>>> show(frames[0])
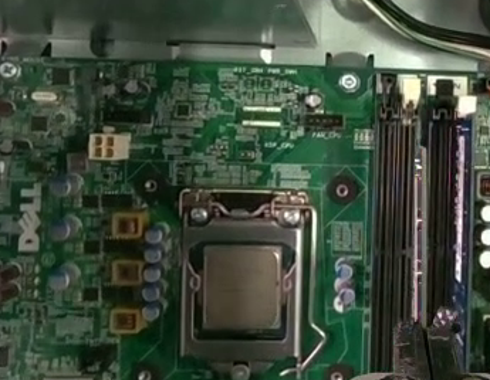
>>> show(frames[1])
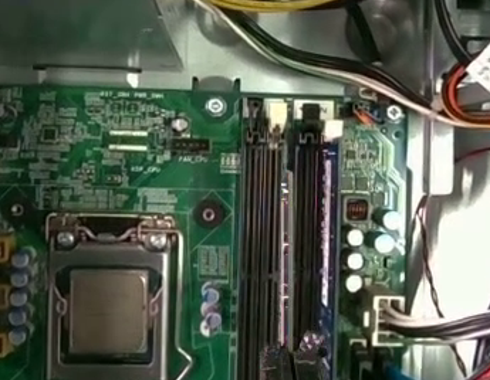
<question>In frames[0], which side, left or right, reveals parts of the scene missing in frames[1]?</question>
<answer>left</answer>
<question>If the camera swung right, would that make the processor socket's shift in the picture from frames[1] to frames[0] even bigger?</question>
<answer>no</answer>
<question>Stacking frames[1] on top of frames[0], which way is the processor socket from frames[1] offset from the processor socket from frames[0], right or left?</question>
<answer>left</answer>
